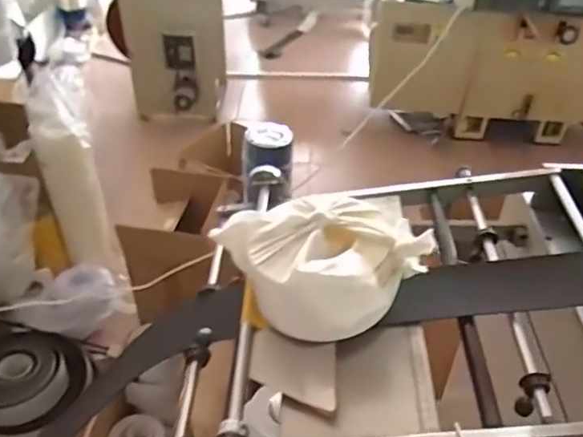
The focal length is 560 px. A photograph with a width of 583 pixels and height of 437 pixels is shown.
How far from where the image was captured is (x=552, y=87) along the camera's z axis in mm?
2557

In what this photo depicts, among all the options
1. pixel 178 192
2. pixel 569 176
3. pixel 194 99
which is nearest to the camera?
pixel 569 176

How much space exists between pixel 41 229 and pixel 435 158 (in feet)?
5.79

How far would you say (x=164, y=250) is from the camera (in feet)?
5.15

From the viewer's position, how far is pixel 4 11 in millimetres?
1479

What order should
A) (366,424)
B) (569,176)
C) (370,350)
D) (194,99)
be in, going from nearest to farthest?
(366,424) → (370,350) → (569,176) → (194,99)

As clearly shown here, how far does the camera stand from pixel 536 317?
0.73 metres

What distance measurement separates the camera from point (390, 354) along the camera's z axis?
570mm

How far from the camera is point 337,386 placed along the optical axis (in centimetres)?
54.5

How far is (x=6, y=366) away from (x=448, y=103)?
2056 millimetres

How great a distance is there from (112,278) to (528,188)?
1307 millimetres

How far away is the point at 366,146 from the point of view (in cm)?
265.7

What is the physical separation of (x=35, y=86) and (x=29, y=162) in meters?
0.26

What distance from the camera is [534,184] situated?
764mm

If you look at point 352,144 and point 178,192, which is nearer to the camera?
point 178,192

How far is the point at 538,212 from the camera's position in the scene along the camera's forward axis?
801 mm

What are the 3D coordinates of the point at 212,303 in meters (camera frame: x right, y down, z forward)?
(-0.094, 0.104, 0.685)

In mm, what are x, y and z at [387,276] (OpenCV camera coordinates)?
(97, 58, 554)

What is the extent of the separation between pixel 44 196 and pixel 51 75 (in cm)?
34.7

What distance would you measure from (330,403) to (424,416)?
8.8 centimetres

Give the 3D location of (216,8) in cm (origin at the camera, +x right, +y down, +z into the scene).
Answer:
(-31.7, -90.9, 256.1)

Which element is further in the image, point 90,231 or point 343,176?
point 343,176

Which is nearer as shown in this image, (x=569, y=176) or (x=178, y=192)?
(x=569, y=176)
